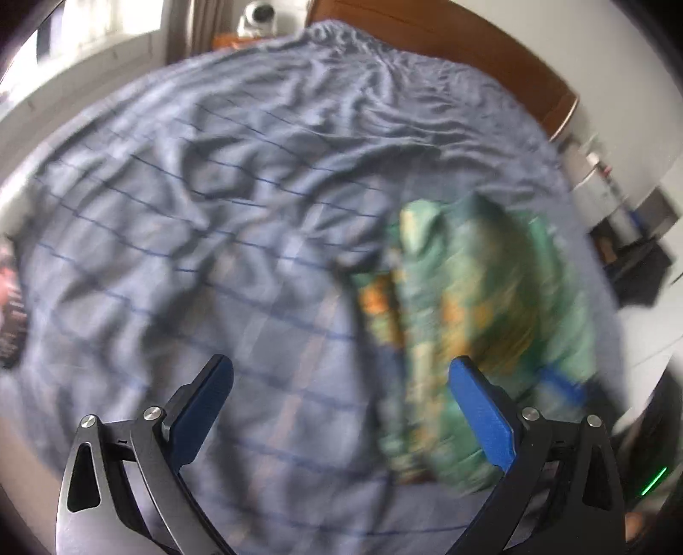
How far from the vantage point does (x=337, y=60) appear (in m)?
0.723

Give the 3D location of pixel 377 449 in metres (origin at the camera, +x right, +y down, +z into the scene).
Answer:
(0.027, 0.122, 0.164)

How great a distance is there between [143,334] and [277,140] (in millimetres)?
268

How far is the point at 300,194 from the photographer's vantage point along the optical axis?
271 mm

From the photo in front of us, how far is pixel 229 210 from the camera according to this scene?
24.1cm

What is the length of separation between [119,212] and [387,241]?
0.957 feet

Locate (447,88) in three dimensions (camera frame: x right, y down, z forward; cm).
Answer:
(51.0, -93.0, 93.4)

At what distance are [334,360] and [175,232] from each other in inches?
7.22

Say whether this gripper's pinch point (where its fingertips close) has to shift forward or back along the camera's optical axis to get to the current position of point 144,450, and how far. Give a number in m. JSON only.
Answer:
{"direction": "back", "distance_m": 0.086}

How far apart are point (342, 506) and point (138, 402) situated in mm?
157

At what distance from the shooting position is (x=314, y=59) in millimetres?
652

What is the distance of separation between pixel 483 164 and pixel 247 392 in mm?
649

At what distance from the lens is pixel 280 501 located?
0.418 ft

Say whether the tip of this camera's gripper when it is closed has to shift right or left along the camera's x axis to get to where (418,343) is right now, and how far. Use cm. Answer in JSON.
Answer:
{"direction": "right", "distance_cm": 6.1}

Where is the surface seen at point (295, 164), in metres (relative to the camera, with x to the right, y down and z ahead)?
(-0.053, -0.140, 0.288)

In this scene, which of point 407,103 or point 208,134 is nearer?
point 208,134

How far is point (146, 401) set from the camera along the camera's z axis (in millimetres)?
128

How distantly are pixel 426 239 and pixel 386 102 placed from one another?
1.757 feet

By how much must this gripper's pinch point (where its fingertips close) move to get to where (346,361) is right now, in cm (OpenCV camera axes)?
(0.5, 2.5, 6.5)

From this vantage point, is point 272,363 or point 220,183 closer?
point 272,363

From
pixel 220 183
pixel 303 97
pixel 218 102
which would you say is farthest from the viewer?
pixel 303 97

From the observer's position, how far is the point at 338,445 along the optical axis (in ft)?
0.529

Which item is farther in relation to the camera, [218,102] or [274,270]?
[218,102]

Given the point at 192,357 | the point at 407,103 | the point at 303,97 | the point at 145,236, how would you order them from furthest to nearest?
1. the point at 407,103
2. the point at 303,97
3. the point at 145,236
4. the point at 192,357

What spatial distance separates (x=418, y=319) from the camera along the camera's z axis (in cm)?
20.3

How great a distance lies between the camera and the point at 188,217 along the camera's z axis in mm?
222

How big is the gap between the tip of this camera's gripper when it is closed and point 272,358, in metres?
0.079
